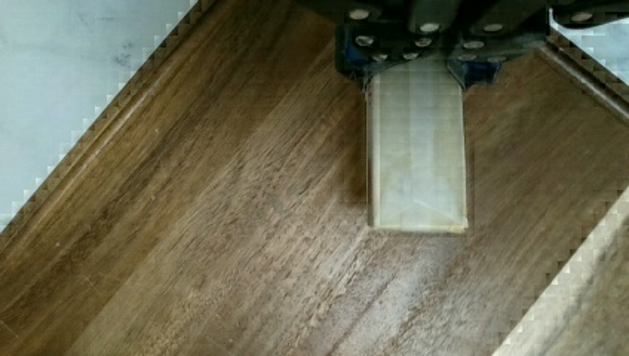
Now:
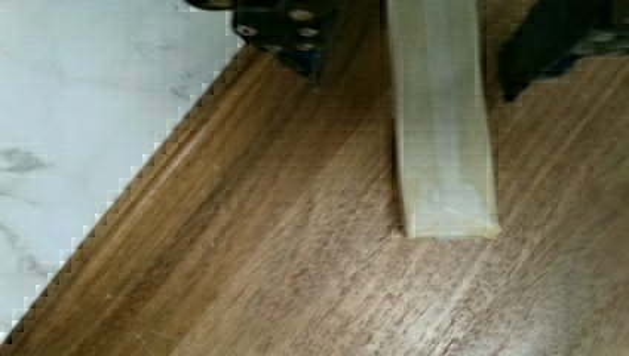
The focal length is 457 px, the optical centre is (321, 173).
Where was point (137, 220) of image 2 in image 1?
[83, 176]
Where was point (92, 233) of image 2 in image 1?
[45, 186]
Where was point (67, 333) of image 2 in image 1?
[19, 277]
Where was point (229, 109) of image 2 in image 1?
[168, 77]
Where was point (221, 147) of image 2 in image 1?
[161, 112]
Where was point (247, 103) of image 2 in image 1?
[184, 72]
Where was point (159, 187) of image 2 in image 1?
[103, 147]
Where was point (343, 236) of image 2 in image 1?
[269, 190]
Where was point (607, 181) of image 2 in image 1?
[481, 146]
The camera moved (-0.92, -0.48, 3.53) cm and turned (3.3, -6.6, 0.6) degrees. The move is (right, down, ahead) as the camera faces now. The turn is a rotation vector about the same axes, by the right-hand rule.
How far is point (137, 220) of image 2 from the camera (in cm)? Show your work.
In image 1: (83, 176)
Lens distortion: small
Without the rotation = (83, 176) rotated by (-3.3, 6.6, -0.6) degrees = (146, 204)
Shift in y = 204 − 220 = -16 px
Pixels from centre = 204 − 173 = 31 px
Depth = (focal length × move down − pixels from centre × move ahead) ÷ shift = (457 × (-0.48) − 31 × 3.53) ÷ (-16) = (-219.36 − 109.43) ÷ (-16) = -328.79 ÷ (-16) = 20.5 cm
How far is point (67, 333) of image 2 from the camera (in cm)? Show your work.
In image 1: (19, 277)
Lens distortion: small
Without the rotation = (19, 277) rotated by (-3.3, 6.6, -0.6) degrees = (87, 300)
Shift in y = 300 − 333 = -33 px
Pixels from centre = 300 − 173 = 127 px
Depth = (focal length × move down − pixels from centre × move ahead) ÷ shift = (457 × (-0.48) − 127 × 3.53) ÷ (-33) = (-219.36 − 448.31) ÷ (-33) = -667.67 ÷ (-33) = 20.2 cm
